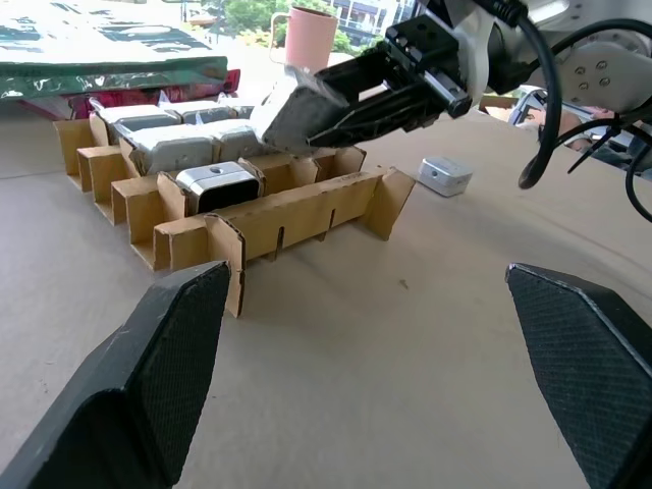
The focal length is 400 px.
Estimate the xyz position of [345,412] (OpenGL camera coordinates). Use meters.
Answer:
(0.008, -0.068, -0.166)

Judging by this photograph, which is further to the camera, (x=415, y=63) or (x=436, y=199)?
(x=436, y=199)

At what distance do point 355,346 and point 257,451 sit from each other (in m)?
0.07

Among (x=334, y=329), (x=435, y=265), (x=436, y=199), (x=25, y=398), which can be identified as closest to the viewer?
(x=25, y=398)

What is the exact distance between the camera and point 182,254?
19.7cm

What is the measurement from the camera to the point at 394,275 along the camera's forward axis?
0.823ft

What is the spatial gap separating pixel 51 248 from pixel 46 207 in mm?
42

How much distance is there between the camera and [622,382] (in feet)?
0.21

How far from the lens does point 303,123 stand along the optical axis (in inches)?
9.22

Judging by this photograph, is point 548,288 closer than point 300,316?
Yes

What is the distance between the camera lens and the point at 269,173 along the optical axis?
262 mm

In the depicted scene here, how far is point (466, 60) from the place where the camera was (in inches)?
9.18

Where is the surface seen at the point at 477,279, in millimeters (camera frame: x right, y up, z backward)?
(103, -22, -273)

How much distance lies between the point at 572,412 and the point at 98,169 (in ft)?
0.83

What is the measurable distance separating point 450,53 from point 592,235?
0.26 m

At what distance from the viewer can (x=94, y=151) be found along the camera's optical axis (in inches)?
9.33

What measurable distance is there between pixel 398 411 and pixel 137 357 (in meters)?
0.14

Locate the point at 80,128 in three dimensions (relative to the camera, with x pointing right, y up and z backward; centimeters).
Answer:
(-16.0, 7.7, -26.0)

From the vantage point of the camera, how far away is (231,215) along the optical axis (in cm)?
20.5

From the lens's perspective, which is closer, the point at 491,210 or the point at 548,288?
the point at 548,288

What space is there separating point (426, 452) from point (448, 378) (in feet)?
0.14

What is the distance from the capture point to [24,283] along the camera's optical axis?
0.612ft

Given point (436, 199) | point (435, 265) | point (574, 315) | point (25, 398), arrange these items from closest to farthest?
point (574, 315), point (25, 398), point (435, 265), point (436, 199)
